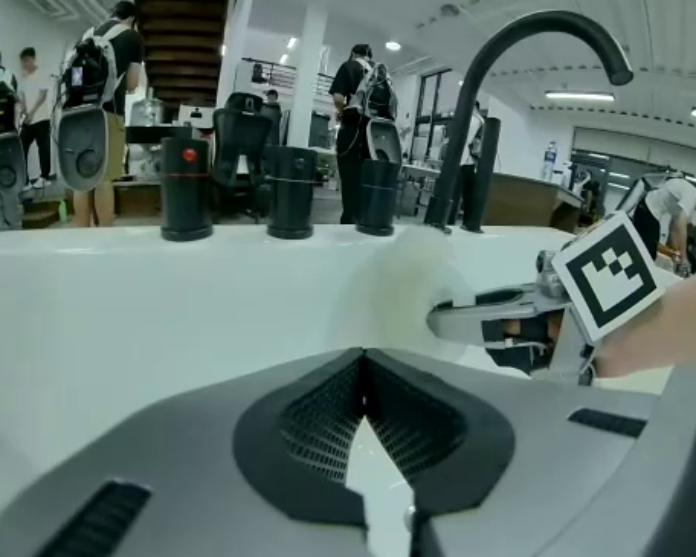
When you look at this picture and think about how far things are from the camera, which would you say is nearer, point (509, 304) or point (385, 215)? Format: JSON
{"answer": "point (509, 304)"}
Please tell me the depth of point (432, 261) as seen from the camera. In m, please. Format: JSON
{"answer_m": 0.22}
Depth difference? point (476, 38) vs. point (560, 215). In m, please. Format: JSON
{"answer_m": 0.56}
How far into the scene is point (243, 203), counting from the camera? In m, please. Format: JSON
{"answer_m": 2.16}
